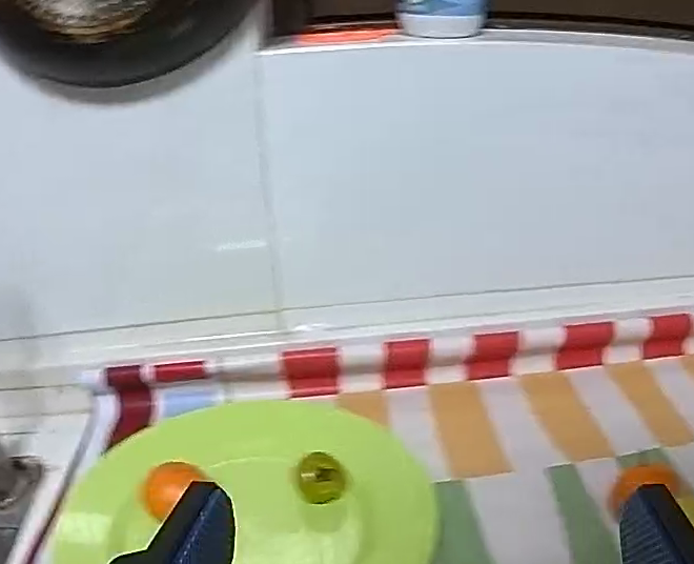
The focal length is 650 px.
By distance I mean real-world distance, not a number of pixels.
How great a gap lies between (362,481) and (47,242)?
0.280 meters

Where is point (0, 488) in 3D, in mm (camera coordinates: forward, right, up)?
(397, -251, -140)

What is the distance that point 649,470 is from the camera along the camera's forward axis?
314mm

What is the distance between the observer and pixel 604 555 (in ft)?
0.992

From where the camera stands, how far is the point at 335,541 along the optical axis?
1.083 feet

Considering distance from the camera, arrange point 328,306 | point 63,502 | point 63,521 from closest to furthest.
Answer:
point 63,521 → point 63,502 → point 328,306

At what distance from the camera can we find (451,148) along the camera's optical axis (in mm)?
430

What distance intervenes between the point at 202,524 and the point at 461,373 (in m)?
0.388

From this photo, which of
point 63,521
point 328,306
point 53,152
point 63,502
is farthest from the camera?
point 328,306

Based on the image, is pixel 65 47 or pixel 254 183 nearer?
pixel 65 47

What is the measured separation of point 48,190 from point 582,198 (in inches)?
15.13

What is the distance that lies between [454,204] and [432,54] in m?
0.107

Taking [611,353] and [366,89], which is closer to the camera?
[366,89]

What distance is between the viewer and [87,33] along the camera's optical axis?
0.347m

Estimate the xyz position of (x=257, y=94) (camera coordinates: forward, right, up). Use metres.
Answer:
(0.408, -0.060, 0.122)

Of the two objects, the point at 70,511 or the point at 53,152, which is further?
the point at 53,152

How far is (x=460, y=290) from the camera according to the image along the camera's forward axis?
18.58 inches

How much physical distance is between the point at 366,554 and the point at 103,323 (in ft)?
0.884

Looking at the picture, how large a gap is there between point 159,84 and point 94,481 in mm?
254

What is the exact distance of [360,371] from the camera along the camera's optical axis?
467 mm

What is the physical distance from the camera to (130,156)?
1.372ft

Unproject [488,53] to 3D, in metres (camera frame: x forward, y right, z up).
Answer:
(0.404, 0.091, 0.153)

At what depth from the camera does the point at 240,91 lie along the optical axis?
0.406m
